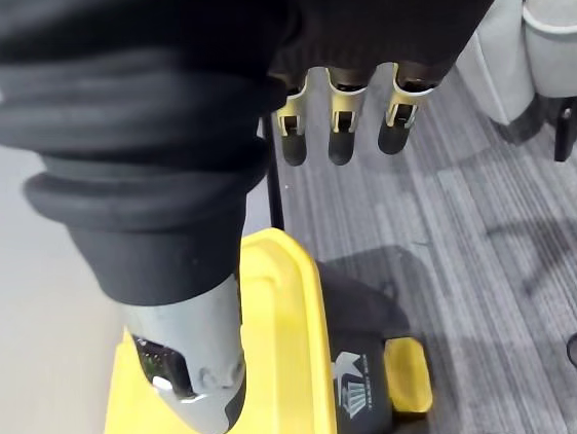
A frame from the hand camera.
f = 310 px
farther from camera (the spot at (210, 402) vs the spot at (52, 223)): The spot at (52, 223).
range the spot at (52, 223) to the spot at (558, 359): 804 millimetres.
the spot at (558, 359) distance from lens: 457 millimetres.
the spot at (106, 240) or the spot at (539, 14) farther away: The spot at (539, 14).
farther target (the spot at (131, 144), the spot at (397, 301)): The spot at (397, 301).
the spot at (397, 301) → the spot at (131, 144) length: 664 millimetres.
